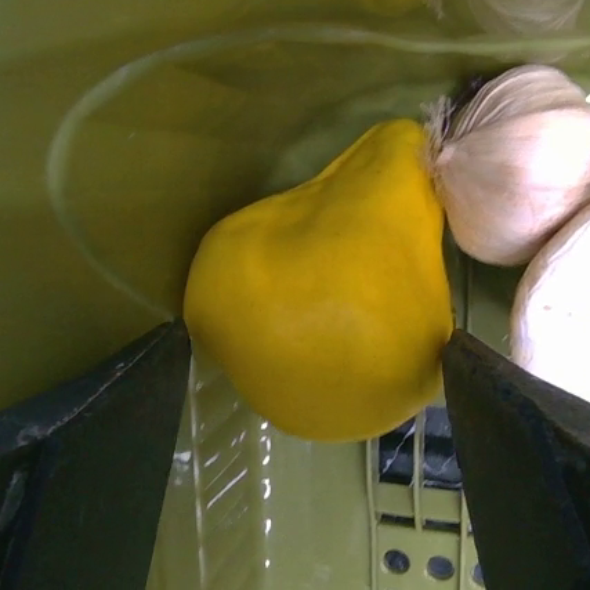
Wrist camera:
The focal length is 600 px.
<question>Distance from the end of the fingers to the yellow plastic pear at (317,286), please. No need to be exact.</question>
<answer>20 mm</answer>
